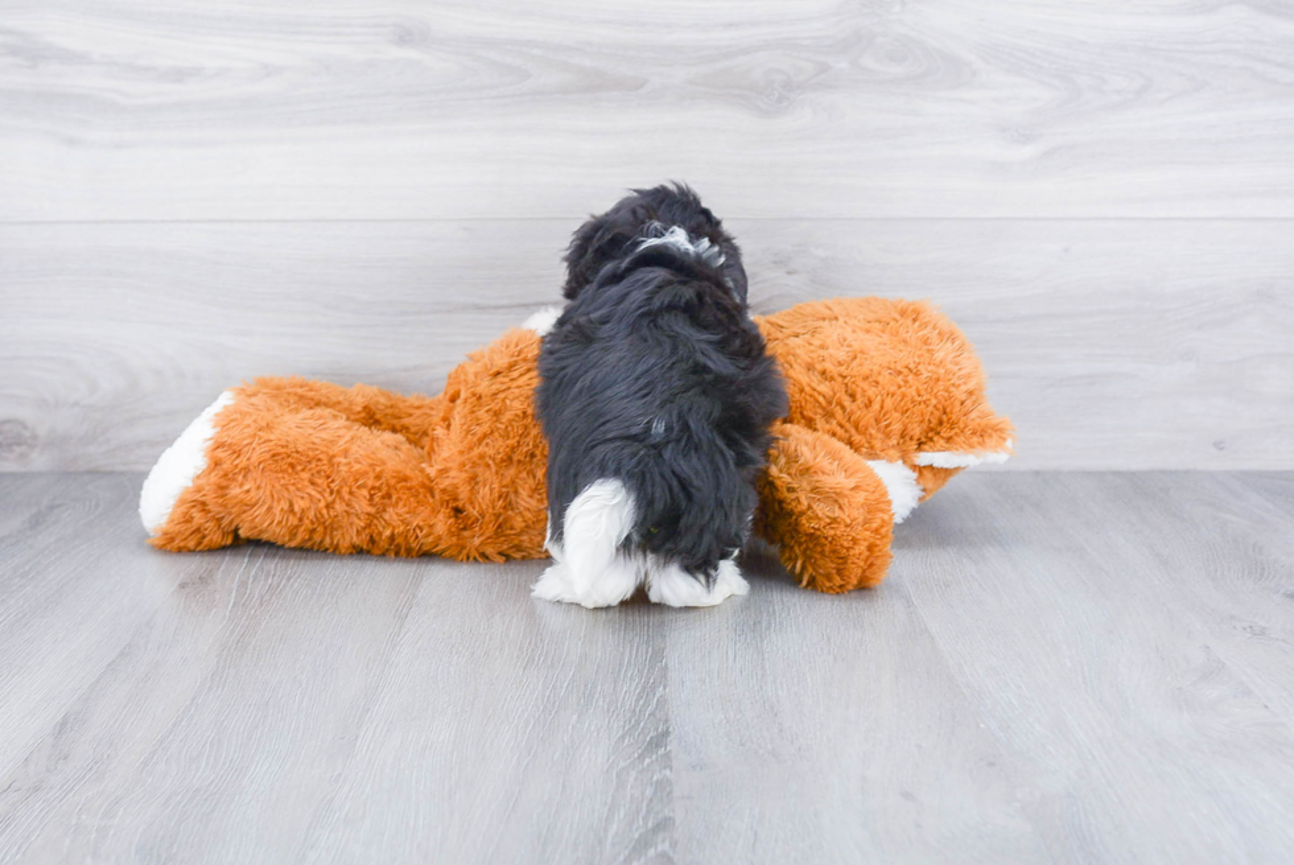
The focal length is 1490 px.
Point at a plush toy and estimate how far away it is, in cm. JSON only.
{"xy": [497, 449], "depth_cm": 100.5}
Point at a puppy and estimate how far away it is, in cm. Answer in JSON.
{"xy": [652, 407], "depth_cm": 90.0}
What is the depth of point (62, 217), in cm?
115.4
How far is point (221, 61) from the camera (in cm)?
112.2
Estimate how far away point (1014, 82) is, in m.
1.130
